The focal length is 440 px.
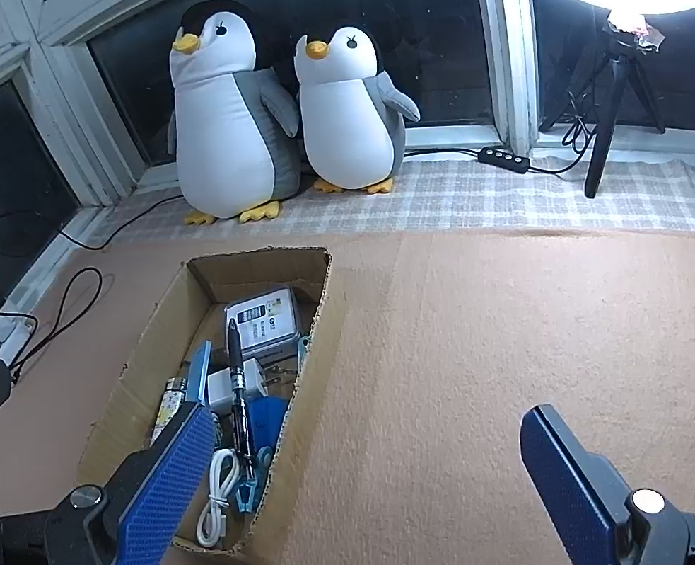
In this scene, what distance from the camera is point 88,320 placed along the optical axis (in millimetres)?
518

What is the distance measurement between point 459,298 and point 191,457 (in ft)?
1.06

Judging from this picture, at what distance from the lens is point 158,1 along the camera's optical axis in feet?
1.67

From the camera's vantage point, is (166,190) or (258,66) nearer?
(258,66)

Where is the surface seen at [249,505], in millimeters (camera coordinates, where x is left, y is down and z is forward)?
(71, 158, 276)

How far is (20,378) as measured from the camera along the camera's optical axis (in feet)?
1.55

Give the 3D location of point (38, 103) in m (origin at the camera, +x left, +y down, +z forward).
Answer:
(0.554, -0.318, 0.586)

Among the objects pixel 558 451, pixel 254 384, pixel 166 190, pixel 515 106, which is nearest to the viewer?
pixel 558 451

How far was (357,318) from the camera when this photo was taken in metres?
0.40

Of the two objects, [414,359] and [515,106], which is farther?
[515,106]

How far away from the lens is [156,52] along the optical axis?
592 mm

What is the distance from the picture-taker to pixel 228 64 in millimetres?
473

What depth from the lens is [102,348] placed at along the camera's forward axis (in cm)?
46.8

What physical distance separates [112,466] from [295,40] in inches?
21.94

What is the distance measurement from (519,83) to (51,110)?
75.5cm

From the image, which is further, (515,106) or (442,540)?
(515,106)

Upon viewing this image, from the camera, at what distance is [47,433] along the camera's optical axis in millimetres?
392

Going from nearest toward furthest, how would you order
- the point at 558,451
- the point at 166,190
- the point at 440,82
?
the point at 558,451 < the point at 440,82 < the point at 166,190

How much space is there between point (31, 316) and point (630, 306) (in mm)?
739

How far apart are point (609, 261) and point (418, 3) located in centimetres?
38.2

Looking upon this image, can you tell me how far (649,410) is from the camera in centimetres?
25.8

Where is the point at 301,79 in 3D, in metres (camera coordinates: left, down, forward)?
(0.057, -0.244, 0.484)

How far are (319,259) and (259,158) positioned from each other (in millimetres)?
219
